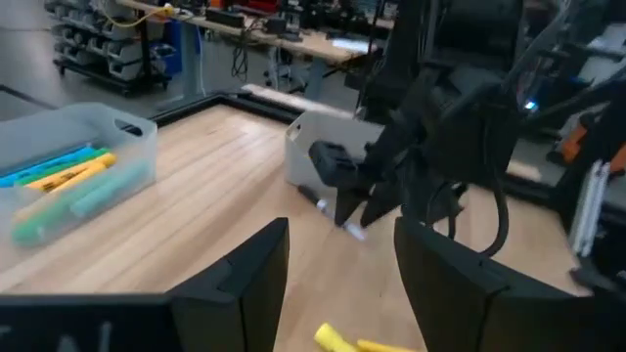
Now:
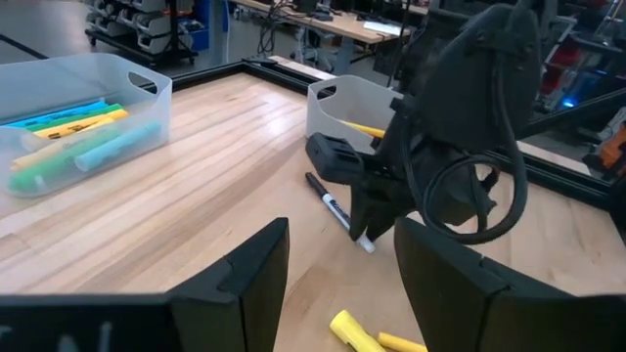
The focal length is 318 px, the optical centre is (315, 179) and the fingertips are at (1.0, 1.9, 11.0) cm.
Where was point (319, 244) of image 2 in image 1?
[300, 267]
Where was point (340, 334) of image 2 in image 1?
[324, 344]
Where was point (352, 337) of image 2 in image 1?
[334, 346]
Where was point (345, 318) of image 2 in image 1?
[327, 329]
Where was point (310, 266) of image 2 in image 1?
[294, 286]
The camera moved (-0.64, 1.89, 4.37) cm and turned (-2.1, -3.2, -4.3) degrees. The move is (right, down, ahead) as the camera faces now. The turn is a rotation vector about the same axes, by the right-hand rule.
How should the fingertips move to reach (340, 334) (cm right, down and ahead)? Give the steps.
Match in image 1: (324, 344)
Lens distortion: small, but the parallax is too slight for a reliable depth
Estimated depth ≈ 24.5 cm
Right of the camera ≈ 2.0 cm
Down from the camera ≈ 12.1 cm
Offset = (right, down, depth) - fingertips = (2.0, 12.1, 24.5) - (1.0, 1.9, 11.0) = (1.0, 10.2, 13.5) cm
If I closed now, would that point be between the fingertips? no
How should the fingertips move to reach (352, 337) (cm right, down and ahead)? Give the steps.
Match in image 1: (334, 346)
Lens distortion: small
Without the rotation = (334, 346) rotated by (2.1, 3.2, 4.3) degrees = (339, 334)
Shift in x = 339 - 352 = -13 px
Pixels from centre = 339 - 315 = 24 px
Depth = (focal length * move right - pixels from centre * move ahead) / shift = (318 * (-0.64) - 24 * 4.37) / (-13) = (-203.52 - 104.88) / (-13) = -308.4 / (-13) = 23.7 cm
Right of the camera ≈ 2.8 cm
Down from the camera ≈ 11.9 cm
Offset = (right, down, depth) - fingertips = (2.8, 11.9, 23.7) - (1.0, 1.9, 11.0) = (1.8, 10.0, 12.7) cm
If I closed now, would that point be between the fingertips? no
